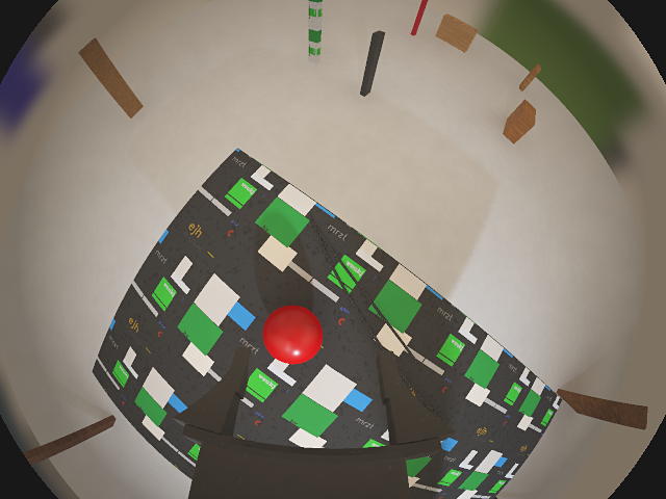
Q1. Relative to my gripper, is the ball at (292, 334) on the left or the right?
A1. My answer: left.

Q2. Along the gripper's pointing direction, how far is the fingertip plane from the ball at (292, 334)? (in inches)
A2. Something like 3.0 inches.

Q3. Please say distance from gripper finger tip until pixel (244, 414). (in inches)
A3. I estimate 9.7 inches.

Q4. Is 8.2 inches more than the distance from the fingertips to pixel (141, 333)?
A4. no

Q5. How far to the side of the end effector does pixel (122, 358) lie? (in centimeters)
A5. 34.0 centimeters left, more or less.

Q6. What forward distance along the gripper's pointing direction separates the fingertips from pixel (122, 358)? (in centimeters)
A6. About 5.0 centimeters, forward only.

